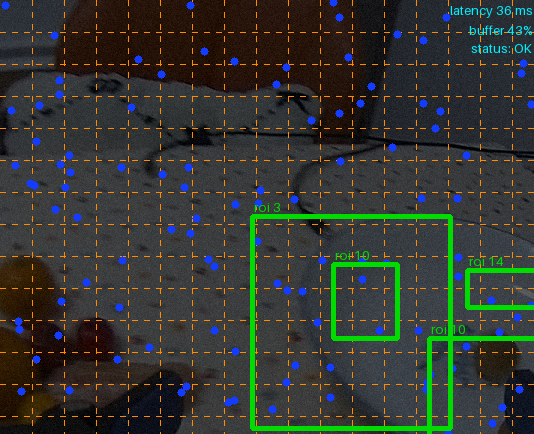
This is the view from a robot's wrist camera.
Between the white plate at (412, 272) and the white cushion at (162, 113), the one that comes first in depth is the white plate.
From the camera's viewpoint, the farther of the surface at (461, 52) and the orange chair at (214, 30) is the surface at (461, 52).
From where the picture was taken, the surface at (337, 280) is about 30.4 cm away.
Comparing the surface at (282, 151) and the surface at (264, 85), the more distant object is the surface at (264, 85).
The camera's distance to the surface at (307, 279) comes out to 28.4 cm.
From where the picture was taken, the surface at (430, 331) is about 30.7 cm away.
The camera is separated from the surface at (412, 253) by 34.4 cm.
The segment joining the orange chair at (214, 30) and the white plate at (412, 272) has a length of 62.0 cm.
